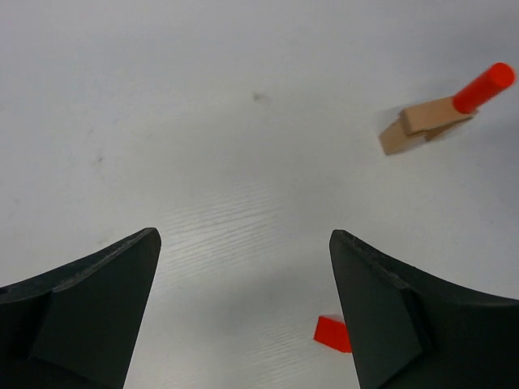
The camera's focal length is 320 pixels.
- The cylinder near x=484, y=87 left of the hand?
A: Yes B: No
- B
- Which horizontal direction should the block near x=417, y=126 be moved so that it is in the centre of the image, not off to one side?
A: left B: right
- A
